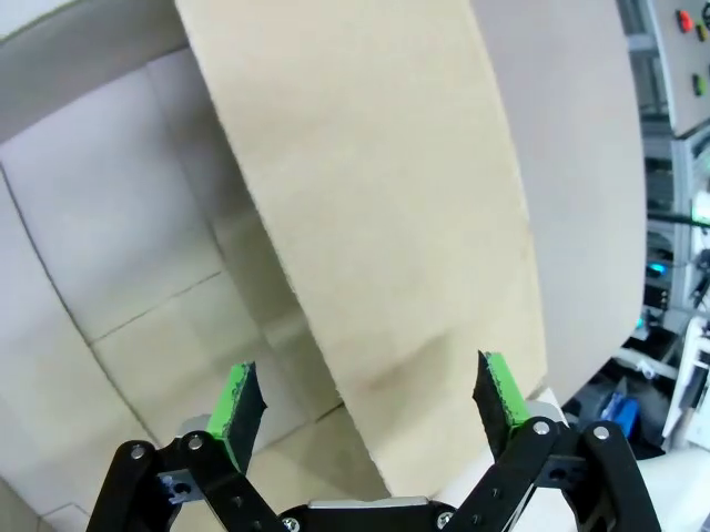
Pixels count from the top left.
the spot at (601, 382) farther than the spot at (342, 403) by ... 50.9 inches
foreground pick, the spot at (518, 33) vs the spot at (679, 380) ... the spot at (518, 33)
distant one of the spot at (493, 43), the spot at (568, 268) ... the spot at (568, 268)
